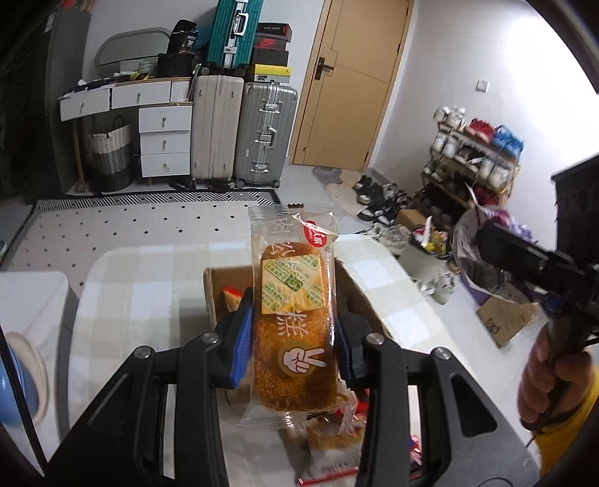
Is the spot at pixel 398,131 out past 130 cm from the camera? (yes/no)
Answer:
Yes.
Judging from the image, how far is the spot at pixel 441,136 from the spot at pixel 321,58?
Answer:
160 cm.
How far apart, point to point, are the spot at pixel 126,192 and the spot at pixel 398,131?
Answer:
329 cm.
Please report the distance between the lens and the spot at pixel 238,115.
Answer:
168 cm.
Need depth of the spot at pixel 441,136 from the camera.
Answer:
166 cm.
How far into the scene is the spot at pixel 365,110, counting from the camera?
Answer:
268 cm.
